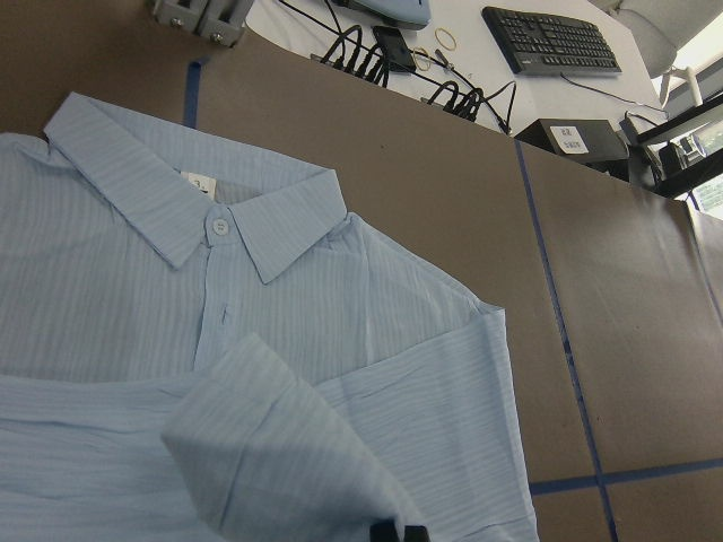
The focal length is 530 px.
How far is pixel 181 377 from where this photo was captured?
32.2 cm

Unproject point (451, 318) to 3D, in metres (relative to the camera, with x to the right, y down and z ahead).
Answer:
(0.080, 0.040, 0.470)

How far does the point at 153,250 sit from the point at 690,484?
60.6cm

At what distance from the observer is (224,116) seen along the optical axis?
418 mm

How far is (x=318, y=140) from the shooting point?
46.6cm

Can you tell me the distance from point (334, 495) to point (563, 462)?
0.373 m

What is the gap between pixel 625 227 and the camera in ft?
2.387

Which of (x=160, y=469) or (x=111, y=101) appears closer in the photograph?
(x=160, y=469)

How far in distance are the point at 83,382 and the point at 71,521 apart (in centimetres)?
7.1

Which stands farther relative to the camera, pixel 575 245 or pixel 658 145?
pixel 658 145

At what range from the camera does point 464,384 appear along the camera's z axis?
0.445m

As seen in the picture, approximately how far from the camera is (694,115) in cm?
85.1

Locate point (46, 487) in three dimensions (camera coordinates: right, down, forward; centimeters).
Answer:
(-15.9, 10.8, 26.4)

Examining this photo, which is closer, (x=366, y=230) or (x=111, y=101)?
(x=111, y=101)

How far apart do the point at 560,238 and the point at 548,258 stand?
4.6 cm

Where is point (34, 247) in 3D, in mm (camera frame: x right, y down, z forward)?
(-190, -15, 304)

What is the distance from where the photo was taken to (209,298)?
35.2 cm

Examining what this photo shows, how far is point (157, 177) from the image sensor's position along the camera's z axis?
1.198 feet

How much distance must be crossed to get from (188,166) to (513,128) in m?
0.626

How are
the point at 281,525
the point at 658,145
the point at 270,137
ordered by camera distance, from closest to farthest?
1. the point at 281,525
2. the point at 270,137
3. the point at 658,145

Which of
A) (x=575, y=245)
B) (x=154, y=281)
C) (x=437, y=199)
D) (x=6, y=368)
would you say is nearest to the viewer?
(x=6, y=368)

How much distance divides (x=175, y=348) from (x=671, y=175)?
0.952m

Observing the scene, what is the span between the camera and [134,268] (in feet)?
1.092
